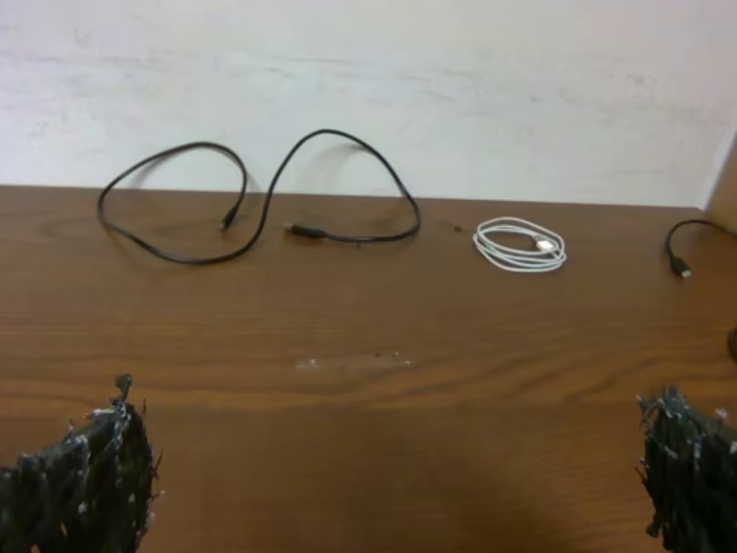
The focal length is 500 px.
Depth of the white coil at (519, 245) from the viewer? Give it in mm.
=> 534
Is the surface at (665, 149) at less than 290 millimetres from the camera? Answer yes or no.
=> No
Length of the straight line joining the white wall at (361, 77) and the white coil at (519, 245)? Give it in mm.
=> 253
